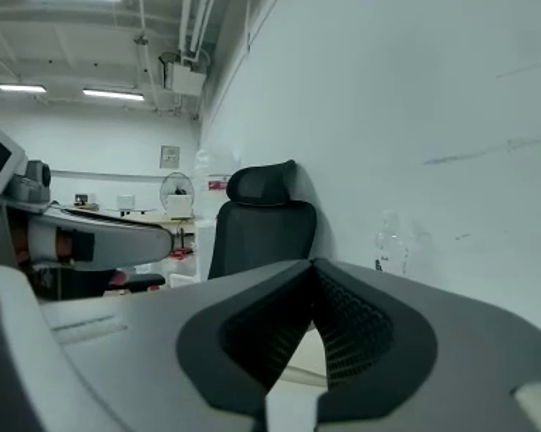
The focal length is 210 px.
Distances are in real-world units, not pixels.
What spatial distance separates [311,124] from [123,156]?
16.513 feet

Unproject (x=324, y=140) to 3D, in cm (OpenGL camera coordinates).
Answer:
(15.3, 21.8, -57.8)

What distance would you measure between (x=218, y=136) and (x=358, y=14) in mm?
2226

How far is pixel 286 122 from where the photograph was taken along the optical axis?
2.616ft

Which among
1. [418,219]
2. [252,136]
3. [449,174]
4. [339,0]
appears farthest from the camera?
[252,136]

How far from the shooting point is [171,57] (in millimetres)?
2428

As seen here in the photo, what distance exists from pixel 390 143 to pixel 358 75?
210mm

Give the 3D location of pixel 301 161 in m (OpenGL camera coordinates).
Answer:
(0.104, 0.184, -0.707)

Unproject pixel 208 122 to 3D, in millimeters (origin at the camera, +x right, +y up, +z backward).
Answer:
(-1102, 1529, -3385)

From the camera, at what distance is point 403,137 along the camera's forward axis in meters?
0.339

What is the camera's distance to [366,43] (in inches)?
14.52

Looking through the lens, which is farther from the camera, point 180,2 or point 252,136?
point 180,2

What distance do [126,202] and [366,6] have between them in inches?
168.90

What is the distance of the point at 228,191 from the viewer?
35.06 inches

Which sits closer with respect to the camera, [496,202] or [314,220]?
[496,202]

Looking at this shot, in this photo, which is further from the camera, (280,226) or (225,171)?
(225,171)

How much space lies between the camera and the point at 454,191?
0.266 meters

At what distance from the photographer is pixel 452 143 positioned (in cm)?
25.2

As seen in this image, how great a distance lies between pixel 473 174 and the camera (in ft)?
0.757

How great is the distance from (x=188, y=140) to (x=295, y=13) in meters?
4.667

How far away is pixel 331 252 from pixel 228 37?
2588 mm

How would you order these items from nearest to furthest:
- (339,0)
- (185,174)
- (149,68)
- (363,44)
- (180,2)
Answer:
1. (363,44)
2. (339,0)
3. (180,2)
4. (149,68)
5. (185,174)

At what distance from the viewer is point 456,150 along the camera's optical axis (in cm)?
24.8
